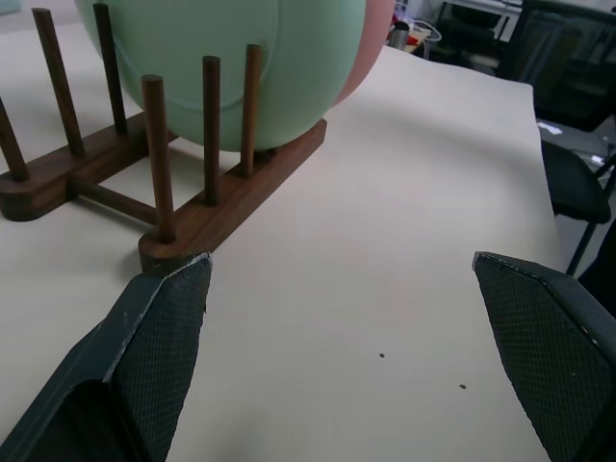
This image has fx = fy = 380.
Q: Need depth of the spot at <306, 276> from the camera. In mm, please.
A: 210
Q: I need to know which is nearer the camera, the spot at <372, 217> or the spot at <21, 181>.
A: spot at <21, 181>
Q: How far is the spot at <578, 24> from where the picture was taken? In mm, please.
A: 1171
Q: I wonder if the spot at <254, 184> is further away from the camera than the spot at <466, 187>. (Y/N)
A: N
